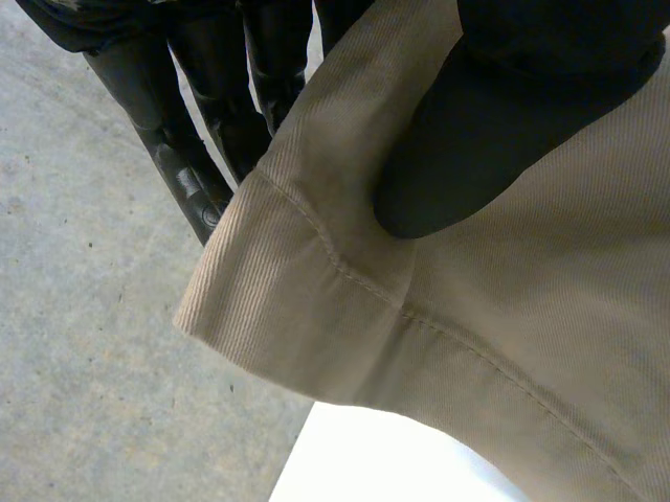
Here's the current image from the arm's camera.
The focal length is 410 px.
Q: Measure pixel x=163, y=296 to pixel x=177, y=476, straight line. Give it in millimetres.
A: 202 mm
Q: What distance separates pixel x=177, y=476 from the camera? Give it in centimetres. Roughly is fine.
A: 46 cm
